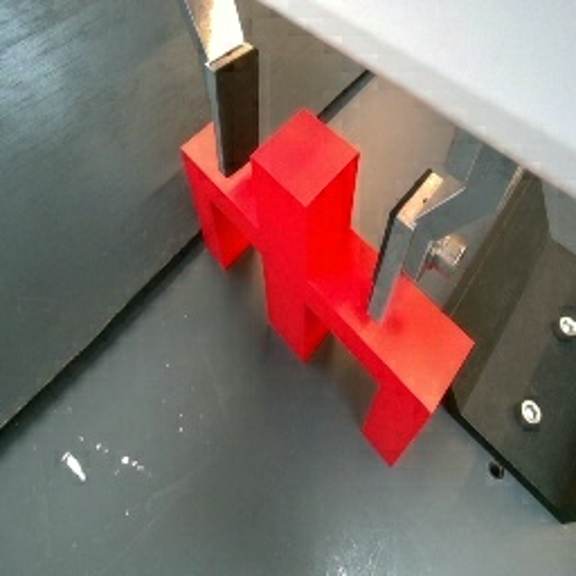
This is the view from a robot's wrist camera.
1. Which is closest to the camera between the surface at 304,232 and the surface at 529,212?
surface at 304,232
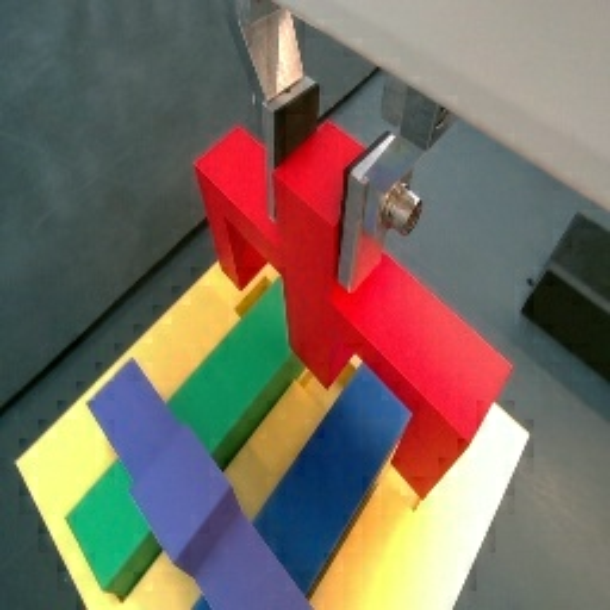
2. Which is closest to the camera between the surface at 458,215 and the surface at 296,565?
surface at 296,565
